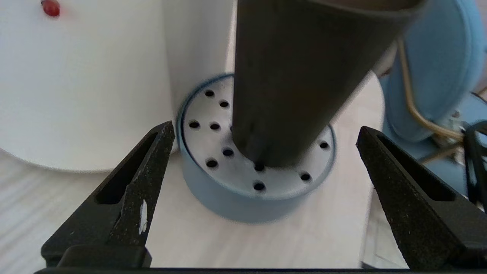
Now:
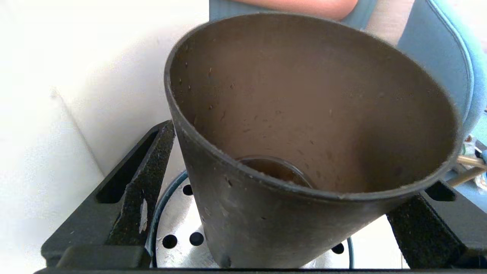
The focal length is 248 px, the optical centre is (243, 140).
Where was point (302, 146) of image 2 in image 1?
hidden
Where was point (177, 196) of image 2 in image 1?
[200, 98]
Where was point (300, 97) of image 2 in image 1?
hidden
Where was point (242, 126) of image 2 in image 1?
hidden
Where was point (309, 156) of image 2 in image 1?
hidden
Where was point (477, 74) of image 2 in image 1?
[474, 49]
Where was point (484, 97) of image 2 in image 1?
[476, 73]
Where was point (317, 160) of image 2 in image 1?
hidden
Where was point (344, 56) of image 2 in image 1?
out of view
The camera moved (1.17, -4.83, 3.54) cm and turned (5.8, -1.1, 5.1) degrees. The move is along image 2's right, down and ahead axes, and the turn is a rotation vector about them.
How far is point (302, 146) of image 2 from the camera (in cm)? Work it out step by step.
In image 1: hidden, so can't triangulate
Estimated depth ~ 17.2 cm
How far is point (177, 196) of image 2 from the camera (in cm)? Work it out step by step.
In image 1: (200, 98)
Lens distortion: small
Corrected for the turn = (200, 98) rotated by (-5.8, 1.1, -5.1) degrees = (203, 127)
Disparity in y = 127 - 196 = -69 px
Pixels from centre = 127 - 140 = -13 px
Depth = (focal length * move down - pixels from centre * move ahead) / disparity = (248 * (-4.83) - (-13) * 3.54) / (-69) = (-1197.84 - (-46.02)) / (-69) = -1151.82 / (-69) = 16.7 cm
